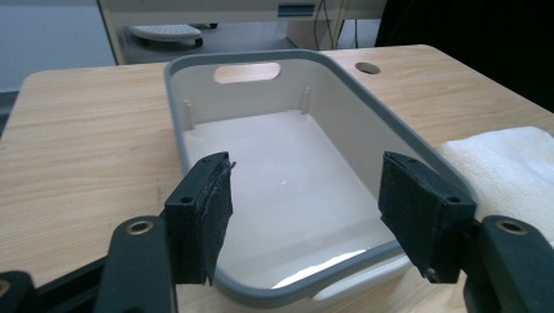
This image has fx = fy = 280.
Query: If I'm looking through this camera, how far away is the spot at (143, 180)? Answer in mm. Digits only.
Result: 288
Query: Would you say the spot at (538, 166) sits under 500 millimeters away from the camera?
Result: yes
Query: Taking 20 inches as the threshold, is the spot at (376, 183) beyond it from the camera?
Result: no
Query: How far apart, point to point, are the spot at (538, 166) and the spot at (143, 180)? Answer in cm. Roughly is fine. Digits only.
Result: 43
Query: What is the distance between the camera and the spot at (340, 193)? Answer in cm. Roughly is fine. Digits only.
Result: 30
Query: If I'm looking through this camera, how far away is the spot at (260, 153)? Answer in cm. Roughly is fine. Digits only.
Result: 33
